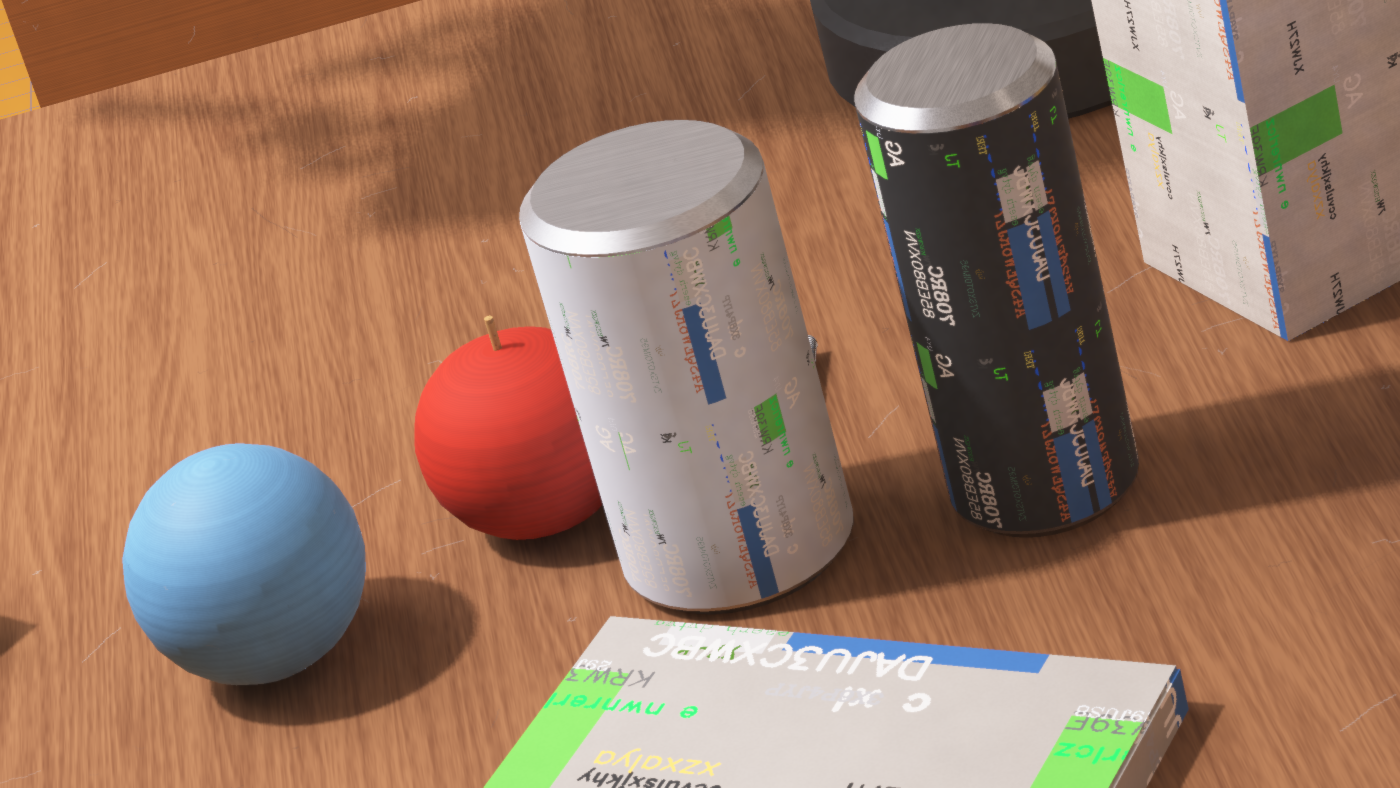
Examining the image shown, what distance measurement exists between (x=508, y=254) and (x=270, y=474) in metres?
0.228

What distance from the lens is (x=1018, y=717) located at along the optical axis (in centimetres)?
95.3

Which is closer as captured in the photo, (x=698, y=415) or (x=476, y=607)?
(x=698, y=415)

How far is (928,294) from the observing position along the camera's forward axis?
1006 millimetres

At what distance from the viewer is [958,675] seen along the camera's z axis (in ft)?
3.194

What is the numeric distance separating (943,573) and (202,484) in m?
0.202

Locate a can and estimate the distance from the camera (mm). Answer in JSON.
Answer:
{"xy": [689, 364], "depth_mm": 1001}

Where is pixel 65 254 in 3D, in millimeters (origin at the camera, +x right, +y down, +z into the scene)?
(-219, -48, 1328)

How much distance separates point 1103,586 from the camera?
1016 mm

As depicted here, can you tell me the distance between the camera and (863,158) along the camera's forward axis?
1.251 metres

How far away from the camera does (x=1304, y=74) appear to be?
106.3cm

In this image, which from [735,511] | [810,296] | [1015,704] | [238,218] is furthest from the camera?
[238,218]

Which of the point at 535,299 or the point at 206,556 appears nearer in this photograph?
the point at 206,556

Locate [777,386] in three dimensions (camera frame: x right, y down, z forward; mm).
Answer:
(21, -2, 1016)

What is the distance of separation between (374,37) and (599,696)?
1.570 feet

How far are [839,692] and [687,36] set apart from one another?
0.433m

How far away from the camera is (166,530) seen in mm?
1035

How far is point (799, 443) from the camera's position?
3.372ft
